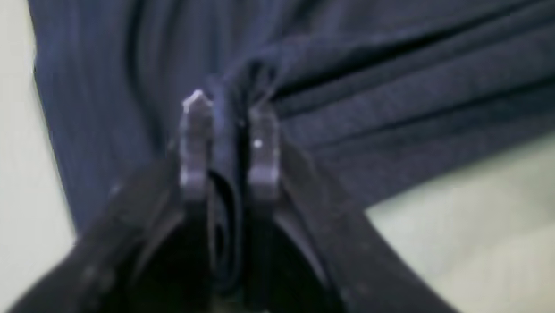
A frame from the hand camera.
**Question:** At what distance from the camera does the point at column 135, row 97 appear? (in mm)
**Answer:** ~174 mm

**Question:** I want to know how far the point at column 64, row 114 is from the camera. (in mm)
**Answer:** ~176 mm

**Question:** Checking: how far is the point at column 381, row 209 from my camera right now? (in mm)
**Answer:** ~178 mm

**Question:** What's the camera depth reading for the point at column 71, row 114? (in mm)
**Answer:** ~176 mm

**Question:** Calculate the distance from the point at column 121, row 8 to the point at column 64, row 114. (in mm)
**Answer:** ~46 mm

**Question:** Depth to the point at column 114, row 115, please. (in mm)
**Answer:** ~172 mm

